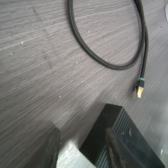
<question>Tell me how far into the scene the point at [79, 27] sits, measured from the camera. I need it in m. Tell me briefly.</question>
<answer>Seen from the camera, the point at [79, 27] lies at a depth of 0.125 m.</answer>
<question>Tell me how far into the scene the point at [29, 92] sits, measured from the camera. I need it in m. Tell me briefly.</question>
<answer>Seen from the camera, the point at [29, 92] lies at a depth of 0.089 m.</answer>
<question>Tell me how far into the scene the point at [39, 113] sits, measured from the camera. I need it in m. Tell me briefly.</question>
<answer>Seen from the camera, the point at [39, 113] lies at a depth of 0.092 m.</answer>
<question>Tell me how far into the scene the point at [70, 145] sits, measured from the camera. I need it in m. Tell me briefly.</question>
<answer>Seen from the camera, the point at [70, 145] lies at a depth of 0.107 m.</answer>
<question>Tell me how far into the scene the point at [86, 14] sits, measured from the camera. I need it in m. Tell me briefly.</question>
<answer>Seen from the camera, the point at [86, 14] lies at a depth of 0.134 m.</answer>
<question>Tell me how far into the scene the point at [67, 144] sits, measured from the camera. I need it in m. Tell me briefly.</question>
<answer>Seen from the camera, the point at [67, 144] lies at a depth of 0.105 m.</answer>
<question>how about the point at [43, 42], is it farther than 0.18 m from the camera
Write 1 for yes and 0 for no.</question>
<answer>0</answer>
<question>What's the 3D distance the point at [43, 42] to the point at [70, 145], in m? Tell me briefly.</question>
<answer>The distance of the point at [43, 42] from the point at [70, 145] is about 0.110 m.</answer>
